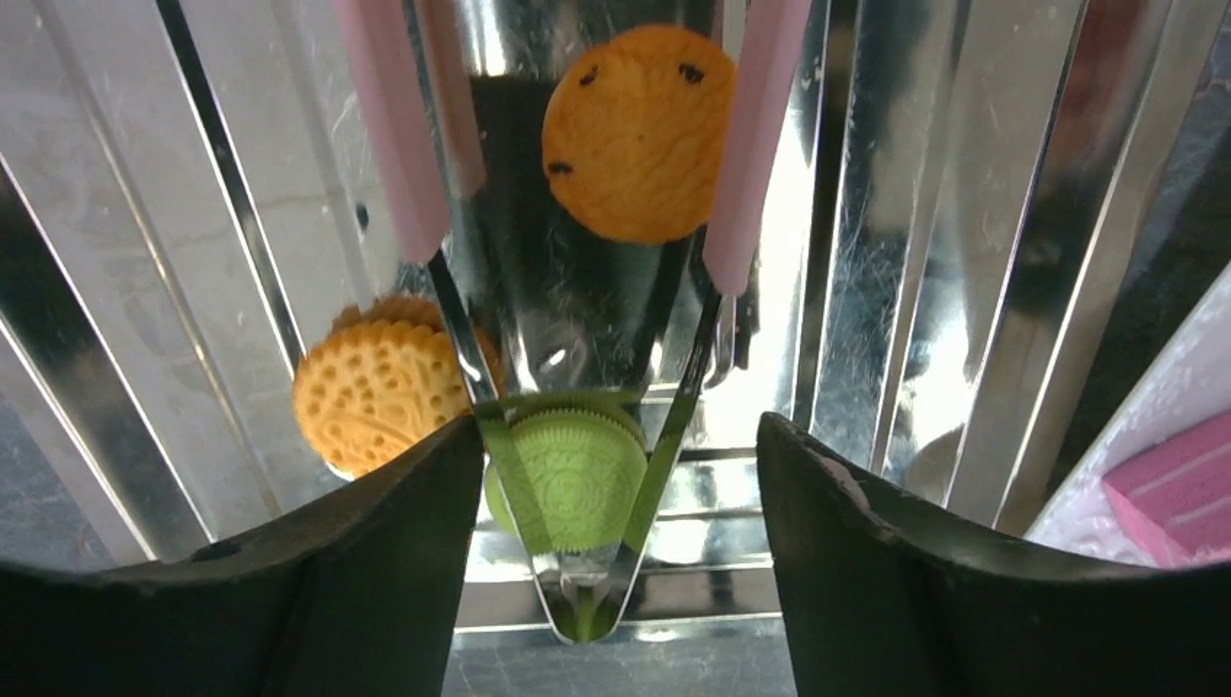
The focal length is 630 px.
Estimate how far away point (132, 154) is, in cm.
13.1
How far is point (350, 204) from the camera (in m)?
0.14
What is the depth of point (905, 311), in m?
0.15
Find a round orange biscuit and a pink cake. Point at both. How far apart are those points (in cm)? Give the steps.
Round orange biscuit: pixel (639, 108), depth: about 12.0 cm
Pink cake: pixel (1169, 487), depth: about 16.0 cm
Offset in the image plane: about 16.0 cm
Depth offset = 16.0 - 12.0 = 4.0 cm
Total distance = sqrt(offset in the image plane^2 + depth offset^2) = sqrt(16.0^2 + 4.0^2) = 16.5 cm
